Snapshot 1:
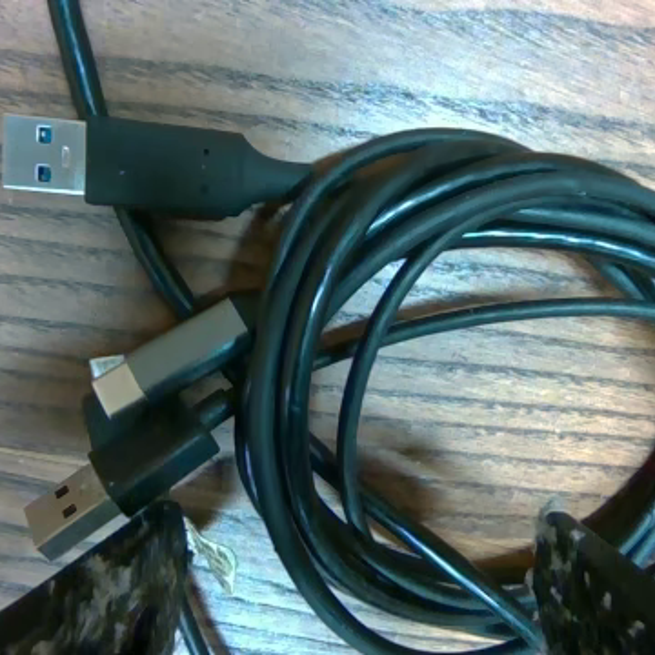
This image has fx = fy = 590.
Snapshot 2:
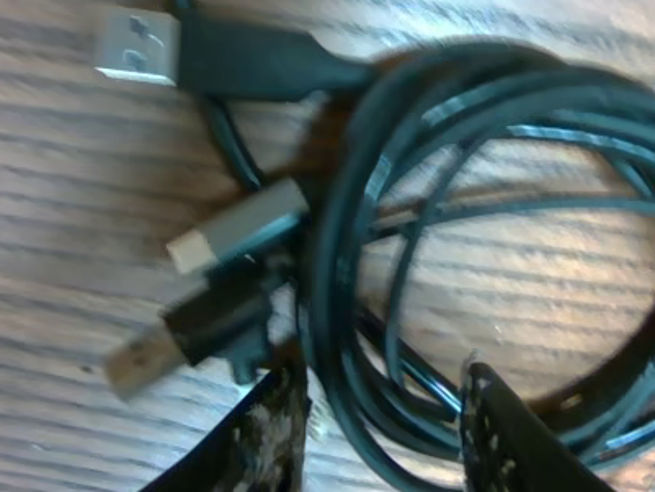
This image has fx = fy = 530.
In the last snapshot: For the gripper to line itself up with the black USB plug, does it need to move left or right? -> Left
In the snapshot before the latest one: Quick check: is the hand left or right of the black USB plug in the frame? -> Right
